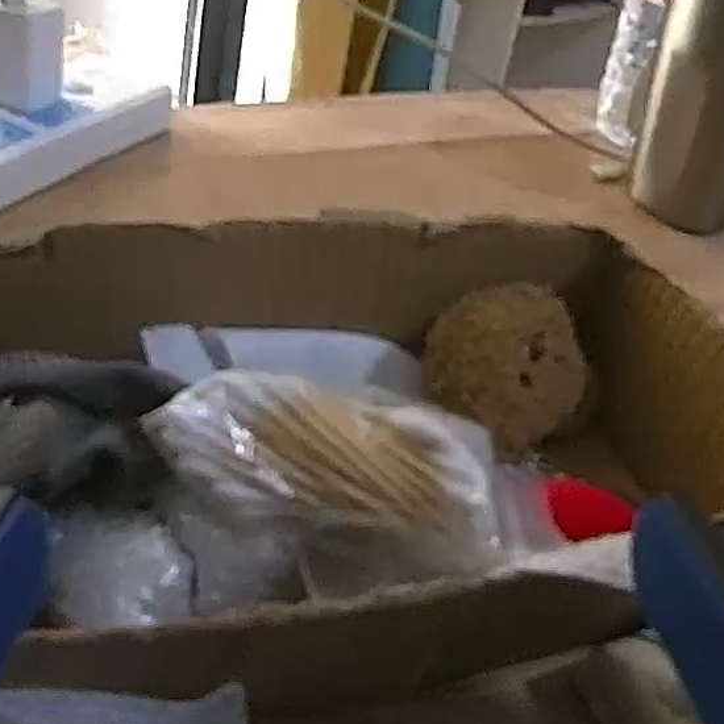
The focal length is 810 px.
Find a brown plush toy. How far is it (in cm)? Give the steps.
Pixel: (502, 348)
Opposite edges: (448, 308), (573, 415)
Apparent size = √((573 - 448)² + (415 - 308)²) = 165 px
Physical size ≈ 5.4 cm
Distance = focal length · physical size / apparent size = 810 · 5.4 / 165 = 26.5 cm
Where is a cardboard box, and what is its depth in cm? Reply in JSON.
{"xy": [683, 413], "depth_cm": 24.5}
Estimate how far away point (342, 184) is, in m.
0.427
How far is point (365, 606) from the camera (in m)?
0.138
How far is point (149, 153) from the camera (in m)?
0.427
